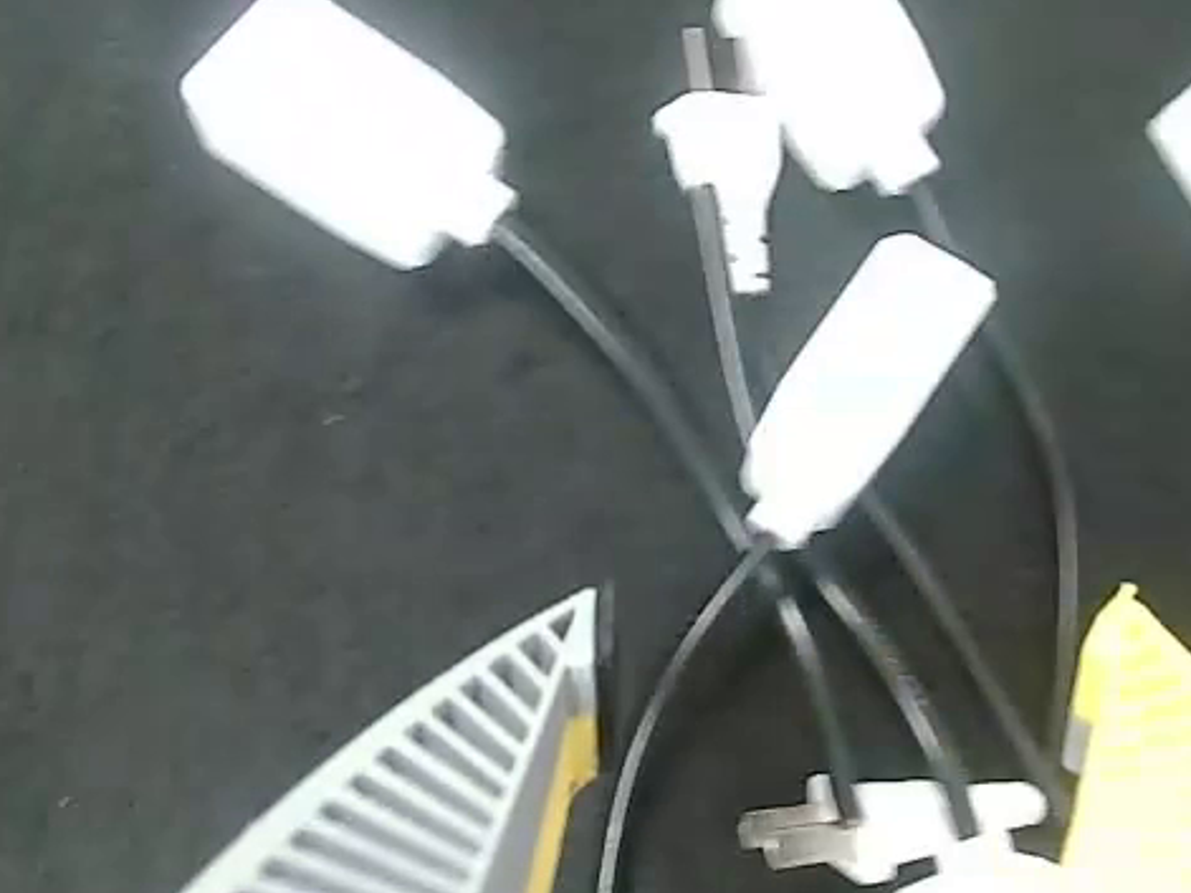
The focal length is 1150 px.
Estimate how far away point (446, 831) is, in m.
0.092
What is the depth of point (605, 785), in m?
0.201
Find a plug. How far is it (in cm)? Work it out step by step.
Pixel: (309, 102)
Edges: (300, 210), (406, 52)
Apparent size = sqrt((406 - 300)**2 + (210 - 52)**2) = 190 px
Real size ~ 3.4 cm
Depth = focal length * real size / apparent size = 1150 * 3.4 / 190 = 20.6 cm
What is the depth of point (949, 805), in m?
0.199
